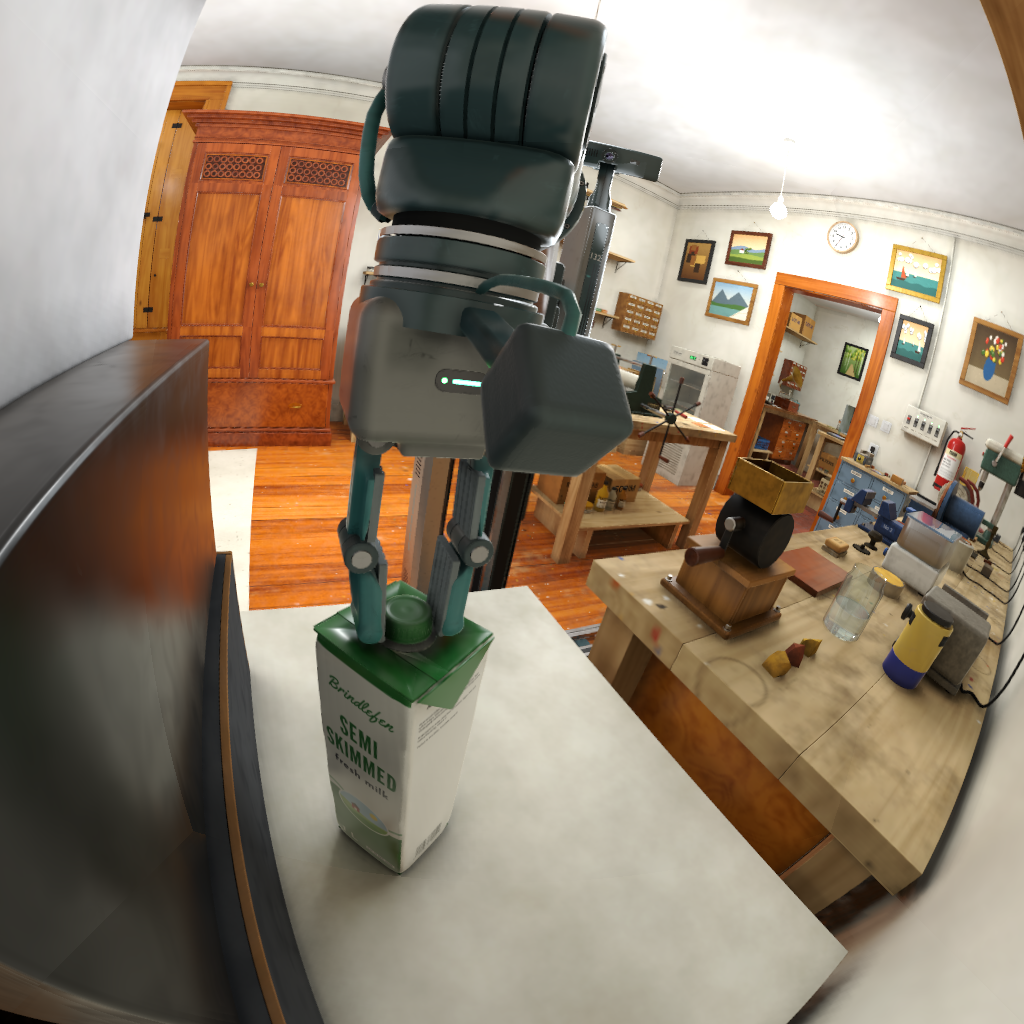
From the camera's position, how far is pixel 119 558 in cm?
11.7

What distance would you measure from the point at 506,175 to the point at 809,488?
0.582 m

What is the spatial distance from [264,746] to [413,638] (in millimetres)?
274

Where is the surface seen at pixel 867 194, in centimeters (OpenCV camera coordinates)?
(275.0, -245.6, 231.5)

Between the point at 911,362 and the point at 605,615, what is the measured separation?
3535 millimetres

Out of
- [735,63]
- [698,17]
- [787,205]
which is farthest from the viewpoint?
[787,205]

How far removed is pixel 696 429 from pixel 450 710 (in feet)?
8.089

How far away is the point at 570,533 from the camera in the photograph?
235.7cm

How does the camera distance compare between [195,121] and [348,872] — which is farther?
[195,121]

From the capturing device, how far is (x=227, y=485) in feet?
7.951

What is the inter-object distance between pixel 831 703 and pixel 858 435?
3.498 m

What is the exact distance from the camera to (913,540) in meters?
0.835

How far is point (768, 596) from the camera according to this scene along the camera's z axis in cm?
59.0

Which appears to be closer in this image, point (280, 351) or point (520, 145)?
point (520, 145)

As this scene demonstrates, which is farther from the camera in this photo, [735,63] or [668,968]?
[735,63]

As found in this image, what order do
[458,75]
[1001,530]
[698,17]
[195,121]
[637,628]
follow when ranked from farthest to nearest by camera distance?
1. [1001,530]
2. [195,121]
3. [698,17]
4. [637,628]
5. [458,75]

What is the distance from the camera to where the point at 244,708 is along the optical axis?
0.314 metres

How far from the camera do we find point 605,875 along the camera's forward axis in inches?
12.05

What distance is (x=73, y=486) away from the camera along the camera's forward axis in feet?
0.271

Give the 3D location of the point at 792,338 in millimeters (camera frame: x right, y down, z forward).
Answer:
(4427, -2738, 6192)

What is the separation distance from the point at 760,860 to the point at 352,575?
1.472 ft

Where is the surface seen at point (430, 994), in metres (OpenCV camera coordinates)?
(-0.055, 0.324, 0.194)

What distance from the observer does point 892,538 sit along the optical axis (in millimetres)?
1105
